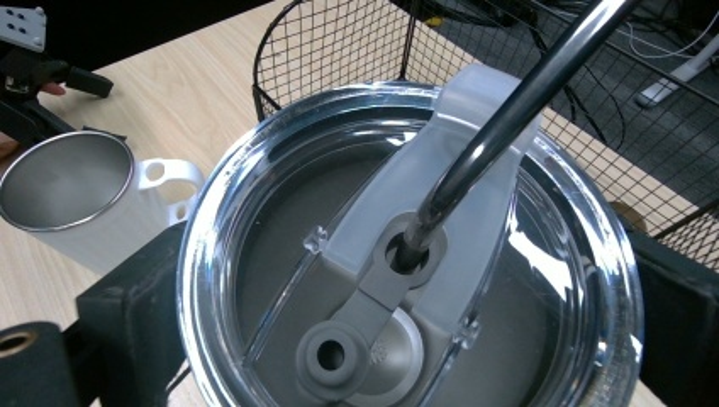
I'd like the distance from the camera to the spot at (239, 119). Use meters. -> 0.43 m
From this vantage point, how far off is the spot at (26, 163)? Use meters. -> 0.27 m
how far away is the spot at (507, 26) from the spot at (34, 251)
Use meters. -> 1.79 m
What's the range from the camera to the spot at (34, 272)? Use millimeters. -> 321 mm
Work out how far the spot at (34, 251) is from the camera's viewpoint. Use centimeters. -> 33 cm
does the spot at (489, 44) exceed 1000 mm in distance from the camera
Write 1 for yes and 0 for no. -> 1
